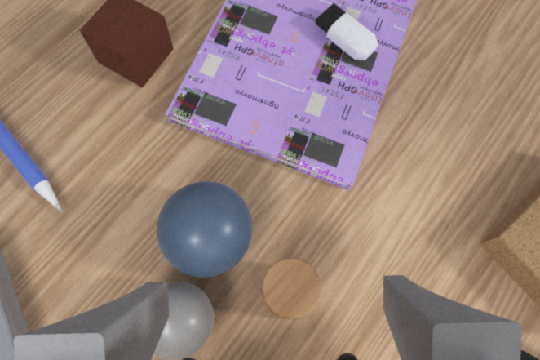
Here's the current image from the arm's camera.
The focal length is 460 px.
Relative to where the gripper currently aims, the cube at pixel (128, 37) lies 10.1 cm left and 10.8 cm up.
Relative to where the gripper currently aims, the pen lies 18.2 cm left and 4.2 cm up.
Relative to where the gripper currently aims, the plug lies 4.7 cm right and 11.6 cm up.
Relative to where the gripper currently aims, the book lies 1.0 cm right and 9.0 cm up.
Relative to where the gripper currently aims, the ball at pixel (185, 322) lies 5.0 cm left and 5.0 cm down.
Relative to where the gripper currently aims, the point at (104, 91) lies 12.8 cm left and 7.5 cm up.
